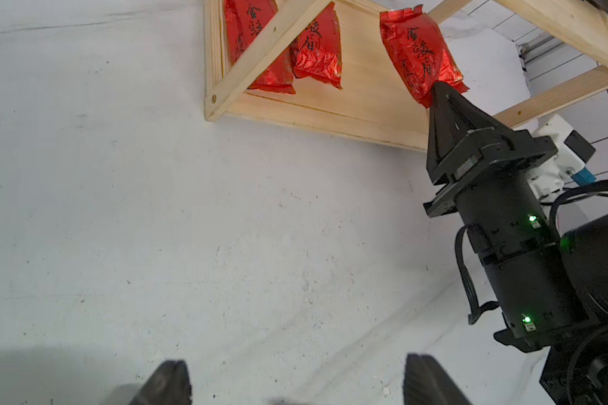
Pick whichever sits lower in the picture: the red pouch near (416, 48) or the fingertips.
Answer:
the fingertips
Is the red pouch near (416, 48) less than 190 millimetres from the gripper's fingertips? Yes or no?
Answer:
no
